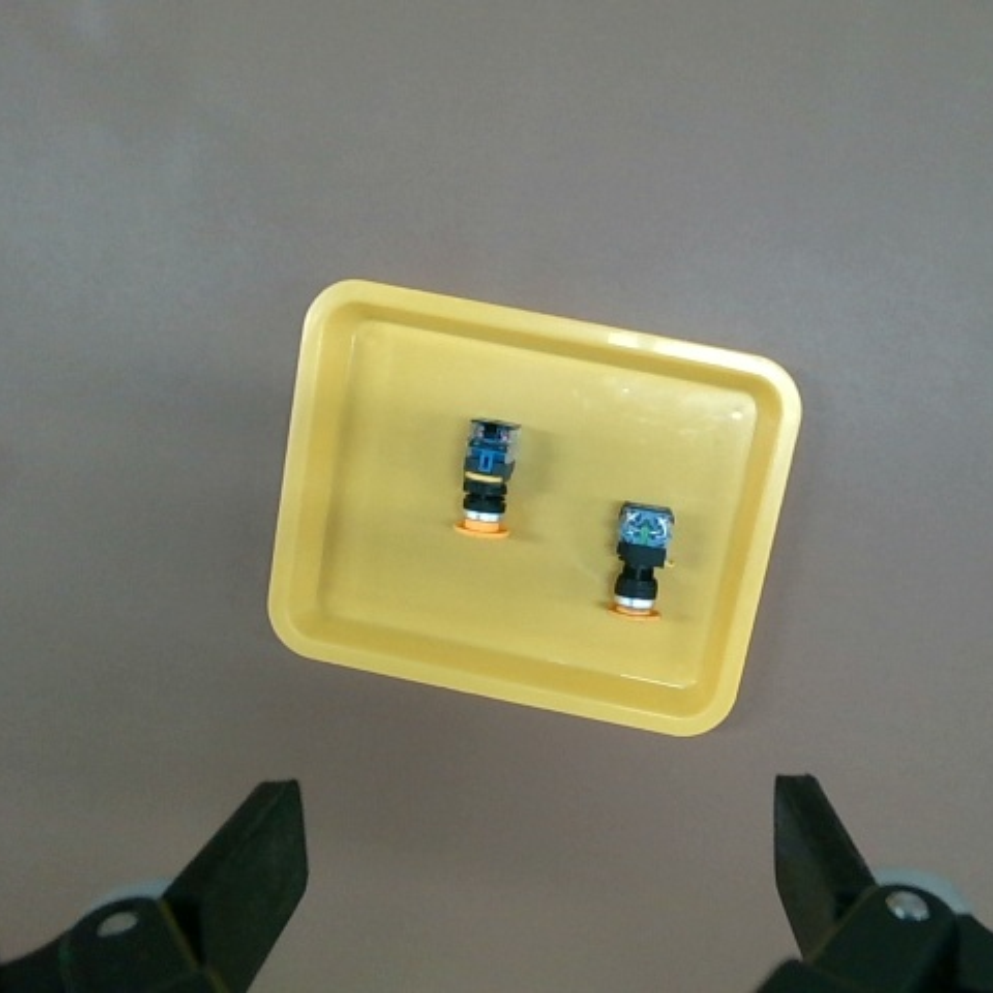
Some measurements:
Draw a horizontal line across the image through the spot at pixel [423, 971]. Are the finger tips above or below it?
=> above
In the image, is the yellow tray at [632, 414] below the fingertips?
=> no
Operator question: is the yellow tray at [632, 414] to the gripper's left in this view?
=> no
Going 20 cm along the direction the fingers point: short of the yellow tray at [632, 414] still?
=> yes
